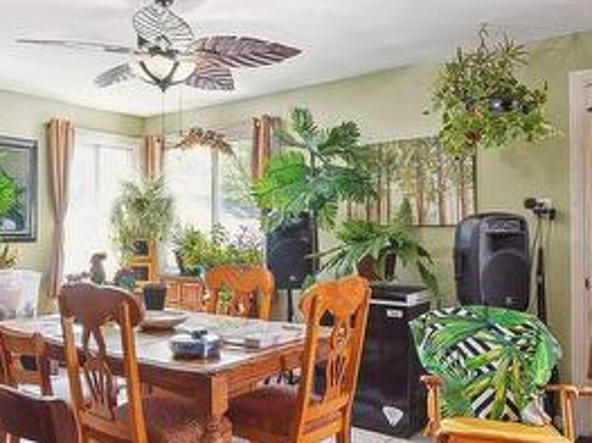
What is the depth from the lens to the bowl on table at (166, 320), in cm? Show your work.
Edge pixels: (141, 321), (185, 321)
Physical size parallel to the image plane ≈ 21.1 cm
Apparent size = 185 − 141 = 44 px
Focal length ≈ 590 px
Depth = focal length × physical size ÷ apparent size = 590 × 21.1 ÷ 44 = 282.9 cm
